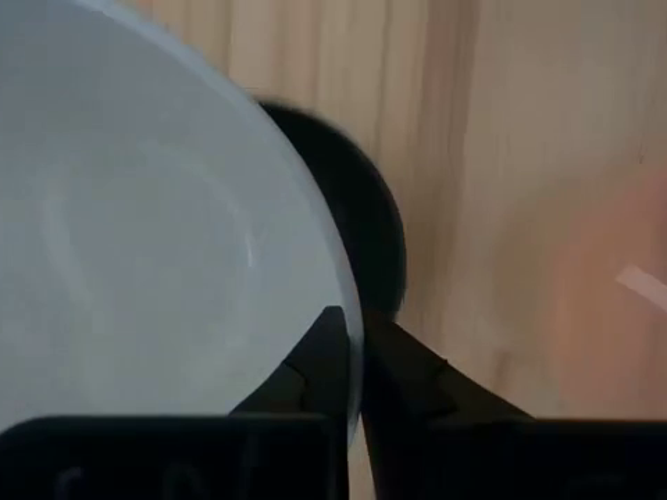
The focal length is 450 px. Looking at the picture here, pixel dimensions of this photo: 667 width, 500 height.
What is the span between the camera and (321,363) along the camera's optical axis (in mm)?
74

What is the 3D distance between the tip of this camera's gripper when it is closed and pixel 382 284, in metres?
0.110

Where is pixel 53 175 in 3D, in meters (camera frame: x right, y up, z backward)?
(-0.083, 0.022, -0.129)

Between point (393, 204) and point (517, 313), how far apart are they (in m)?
0.123

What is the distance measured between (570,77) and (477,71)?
0.050m

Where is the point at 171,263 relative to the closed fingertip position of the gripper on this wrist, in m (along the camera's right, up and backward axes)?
(-0.055, 0.016, -0.025)

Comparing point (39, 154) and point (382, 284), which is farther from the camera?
point (382, 284)

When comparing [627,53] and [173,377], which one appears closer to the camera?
[173,377]

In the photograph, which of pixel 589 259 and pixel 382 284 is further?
pixel 589 259

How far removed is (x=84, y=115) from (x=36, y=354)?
7.8 cm

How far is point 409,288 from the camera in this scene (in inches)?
10.88

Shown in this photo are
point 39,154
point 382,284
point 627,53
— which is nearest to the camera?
point 39,154

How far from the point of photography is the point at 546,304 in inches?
10.57

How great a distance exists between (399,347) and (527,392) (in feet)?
0.757

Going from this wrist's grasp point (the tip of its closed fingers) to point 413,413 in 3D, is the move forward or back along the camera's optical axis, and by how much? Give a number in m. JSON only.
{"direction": "back", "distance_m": 0.047}

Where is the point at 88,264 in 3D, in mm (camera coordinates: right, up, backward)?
(-77, -5, -137)

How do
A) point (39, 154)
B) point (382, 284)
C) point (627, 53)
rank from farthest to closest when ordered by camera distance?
point (627, 53), point (382, 284), point (39, 154)

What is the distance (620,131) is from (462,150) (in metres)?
0.086

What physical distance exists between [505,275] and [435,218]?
5.3 cm

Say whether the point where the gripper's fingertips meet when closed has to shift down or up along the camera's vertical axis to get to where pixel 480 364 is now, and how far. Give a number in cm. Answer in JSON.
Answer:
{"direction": "down", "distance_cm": 5.0}

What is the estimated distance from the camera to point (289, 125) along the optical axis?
0.689 ft

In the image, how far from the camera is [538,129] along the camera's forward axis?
0.850 feet

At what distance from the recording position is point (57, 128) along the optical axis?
0.121 m

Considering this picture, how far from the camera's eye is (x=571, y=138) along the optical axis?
257 millimetres

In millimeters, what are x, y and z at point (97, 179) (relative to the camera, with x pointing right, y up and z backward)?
(-69, 21, -129)

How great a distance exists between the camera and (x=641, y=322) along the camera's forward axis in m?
0.263

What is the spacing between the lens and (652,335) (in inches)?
10.37
